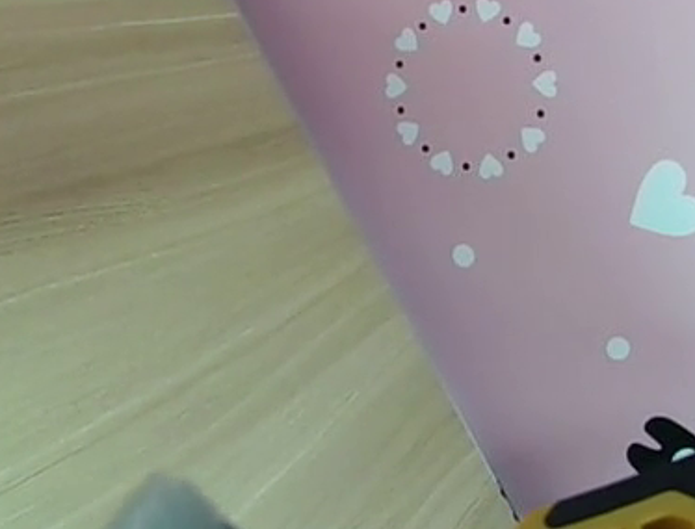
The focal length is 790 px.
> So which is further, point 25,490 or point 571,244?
Point 571,244.
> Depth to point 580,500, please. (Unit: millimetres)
142 millimeters.
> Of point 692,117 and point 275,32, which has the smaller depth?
Point 692,117.
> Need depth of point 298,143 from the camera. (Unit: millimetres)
700 millimeters.
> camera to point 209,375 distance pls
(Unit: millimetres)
505 millimeters.
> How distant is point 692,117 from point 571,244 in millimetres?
161 millimeters.
